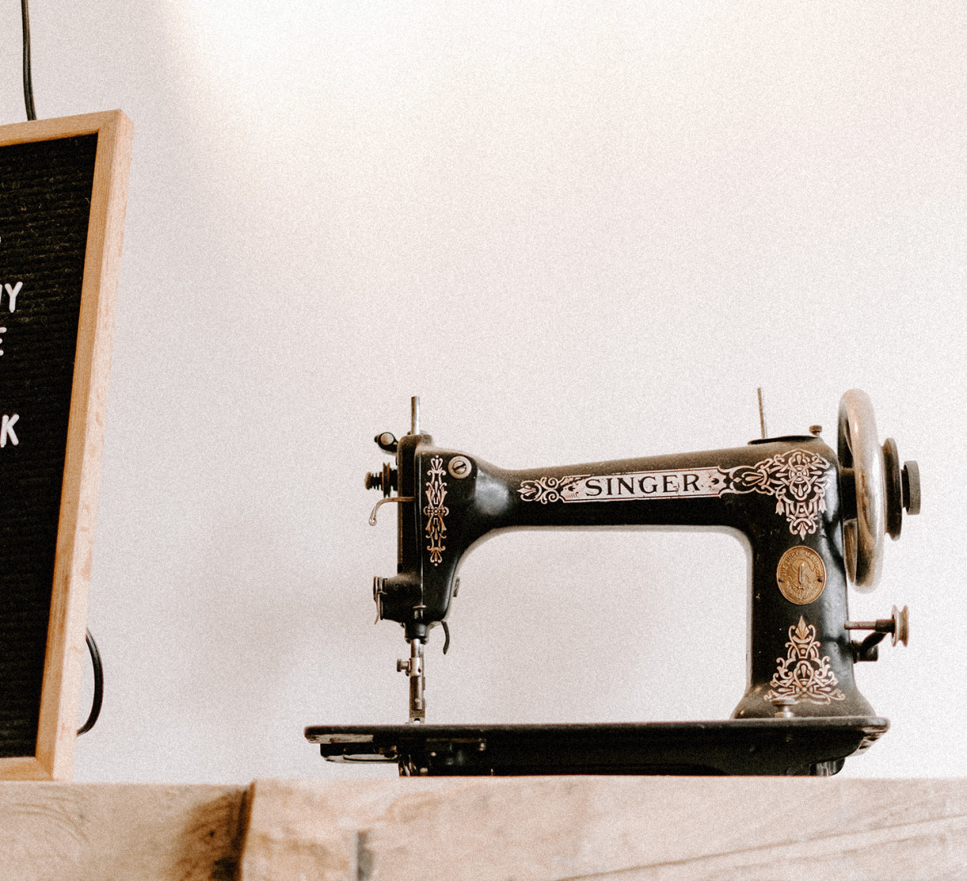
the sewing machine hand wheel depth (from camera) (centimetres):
98
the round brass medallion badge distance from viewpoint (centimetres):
99
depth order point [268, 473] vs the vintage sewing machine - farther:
point [268, 473]
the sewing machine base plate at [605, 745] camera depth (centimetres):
89
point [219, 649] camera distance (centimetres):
123
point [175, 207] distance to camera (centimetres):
135
